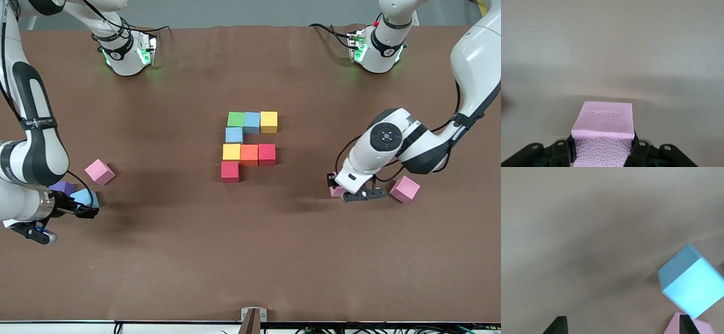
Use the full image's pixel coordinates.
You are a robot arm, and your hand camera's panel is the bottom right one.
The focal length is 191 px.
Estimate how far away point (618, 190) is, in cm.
24.9
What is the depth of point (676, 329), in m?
0.279
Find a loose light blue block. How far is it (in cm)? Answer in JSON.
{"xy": [694, 281], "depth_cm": 22.5}
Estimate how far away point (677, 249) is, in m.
0.273
